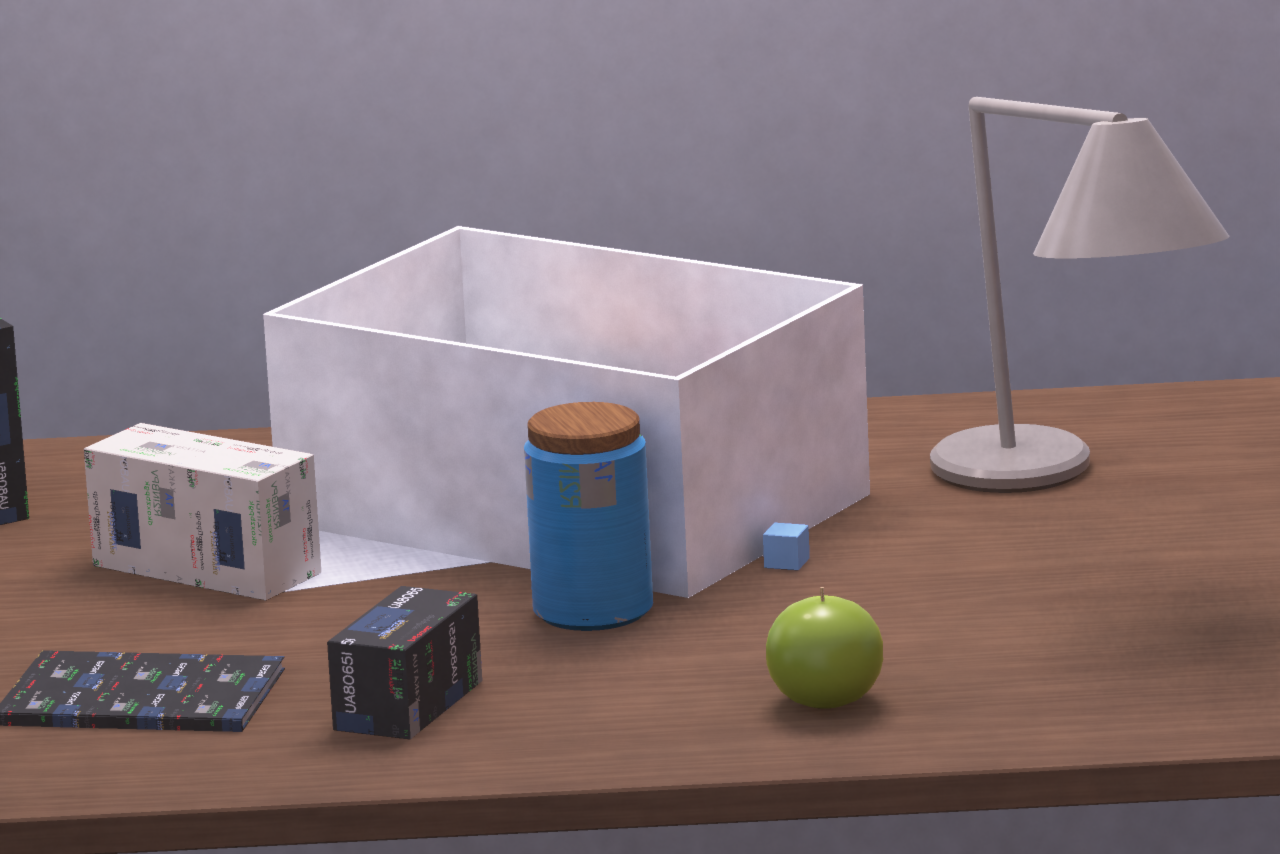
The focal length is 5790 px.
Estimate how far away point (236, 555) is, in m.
4.330
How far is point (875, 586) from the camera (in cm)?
429.7
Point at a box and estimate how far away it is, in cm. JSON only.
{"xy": [203, 511], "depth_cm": 433.7}
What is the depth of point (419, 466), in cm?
439.8
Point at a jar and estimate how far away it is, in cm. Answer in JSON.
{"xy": [588, 516], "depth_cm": 420.1}
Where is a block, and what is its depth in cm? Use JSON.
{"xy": [786, 546], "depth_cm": 433.4}
